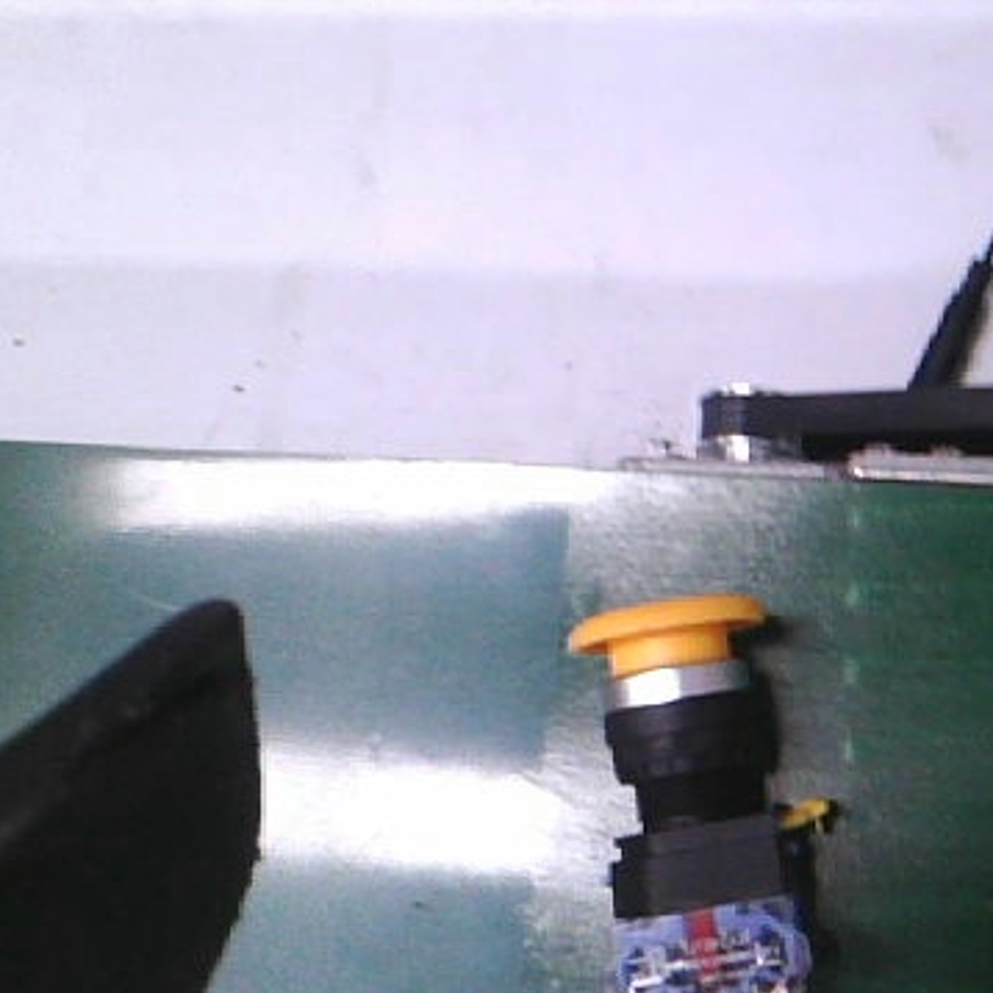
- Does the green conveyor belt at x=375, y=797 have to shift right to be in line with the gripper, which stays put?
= Yes.
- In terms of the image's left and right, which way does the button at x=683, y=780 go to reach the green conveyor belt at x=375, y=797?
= left
